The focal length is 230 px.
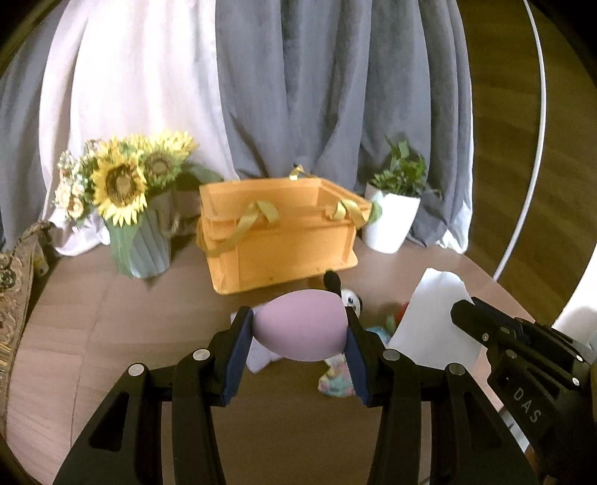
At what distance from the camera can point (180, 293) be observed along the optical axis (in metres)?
0.360

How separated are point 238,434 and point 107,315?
292 millimetres

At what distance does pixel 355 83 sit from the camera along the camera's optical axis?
1.273 feet

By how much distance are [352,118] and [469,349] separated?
1.631 ft

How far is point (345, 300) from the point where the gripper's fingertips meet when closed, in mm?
191

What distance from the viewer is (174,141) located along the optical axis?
33.2 centimetres

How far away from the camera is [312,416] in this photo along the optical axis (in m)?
0.211

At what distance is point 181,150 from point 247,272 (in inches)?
9.41

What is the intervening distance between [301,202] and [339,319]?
449 mm

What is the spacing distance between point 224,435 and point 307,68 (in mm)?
639

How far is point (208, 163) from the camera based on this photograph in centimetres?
45.2

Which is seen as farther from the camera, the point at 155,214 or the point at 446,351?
the point at 155,214

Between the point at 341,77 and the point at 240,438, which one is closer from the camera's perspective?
the point at 240,438

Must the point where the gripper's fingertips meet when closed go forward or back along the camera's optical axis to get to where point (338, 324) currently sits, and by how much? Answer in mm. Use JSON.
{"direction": "back", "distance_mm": 27}

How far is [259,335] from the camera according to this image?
0.107m

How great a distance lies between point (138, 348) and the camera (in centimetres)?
24.9

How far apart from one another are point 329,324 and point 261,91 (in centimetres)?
47.3

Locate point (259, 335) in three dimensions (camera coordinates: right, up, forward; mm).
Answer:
(-18, -40, 107)

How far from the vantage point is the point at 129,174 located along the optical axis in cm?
22.9

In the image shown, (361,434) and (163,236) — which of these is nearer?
(361,434)

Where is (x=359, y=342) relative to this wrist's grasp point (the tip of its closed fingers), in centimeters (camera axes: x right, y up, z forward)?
(2.7, -0.2, -4.2)

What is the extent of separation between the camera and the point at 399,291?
41.4cm

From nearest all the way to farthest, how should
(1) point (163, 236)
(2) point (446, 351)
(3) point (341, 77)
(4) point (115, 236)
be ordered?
(2) point (446, 351) < (4) point (115, 236) < (1) point (163, 236) < (3) point (341, 77)

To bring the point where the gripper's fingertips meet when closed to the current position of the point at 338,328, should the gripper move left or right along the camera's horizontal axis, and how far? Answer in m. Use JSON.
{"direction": "right", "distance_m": 0.020}

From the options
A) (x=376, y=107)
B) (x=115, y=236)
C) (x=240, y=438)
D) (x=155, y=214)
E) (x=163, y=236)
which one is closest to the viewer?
(x=240, y=438)

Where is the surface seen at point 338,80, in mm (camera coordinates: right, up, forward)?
(99, 403, 413)

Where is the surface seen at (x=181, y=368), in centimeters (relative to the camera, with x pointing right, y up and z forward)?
(-4.1, -4.1, 6.8)
